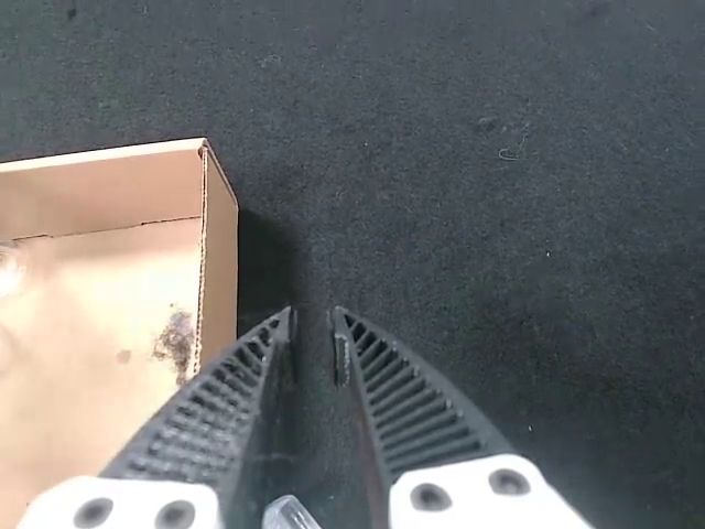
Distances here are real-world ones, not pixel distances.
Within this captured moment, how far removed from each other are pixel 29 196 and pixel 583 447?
264mm

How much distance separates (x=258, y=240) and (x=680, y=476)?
20.0 centimetres

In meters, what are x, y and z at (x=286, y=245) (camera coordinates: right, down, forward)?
(-0.030, -0.007, 0.247)

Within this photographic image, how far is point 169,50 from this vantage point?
0.332 meters

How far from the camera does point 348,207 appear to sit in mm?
253

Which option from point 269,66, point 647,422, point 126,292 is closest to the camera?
point 647,422

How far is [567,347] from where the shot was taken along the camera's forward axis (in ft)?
0.679

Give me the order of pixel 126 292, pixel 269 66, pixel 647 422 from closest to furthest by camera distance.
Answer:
1. pixel 647 422
2. pixel 126 292
3. pixel 269 66

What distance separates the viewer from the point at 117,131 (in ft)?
0.986

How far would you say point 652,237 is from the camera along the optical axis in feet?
0.736

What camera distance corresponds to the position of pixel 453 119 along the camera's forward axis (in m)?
0.271

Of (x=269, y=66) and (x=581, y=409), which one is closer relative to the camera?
(x=581, y=409)

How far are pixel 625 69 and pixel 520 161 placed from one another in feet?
0.277

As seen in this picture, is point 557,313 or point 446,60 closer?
point 557,313

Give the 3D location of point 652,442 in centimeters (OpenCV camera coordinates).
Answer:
(11.4, 6.9, 18.7)

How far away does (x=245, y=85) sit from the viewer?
305 millimetres

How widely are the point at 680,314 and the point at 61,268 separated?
0.941 feet

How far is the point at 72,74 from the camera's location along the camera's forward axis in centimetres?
33.2

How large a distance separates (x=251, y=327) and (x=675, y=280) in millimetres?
186

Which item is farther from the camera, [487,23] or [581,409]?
[487,23]

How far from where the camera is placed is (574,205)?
0.777 feet

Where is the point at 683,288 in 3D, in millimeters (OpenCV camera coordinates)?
(143, 12, 212)

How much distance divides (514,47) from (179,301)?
233mm
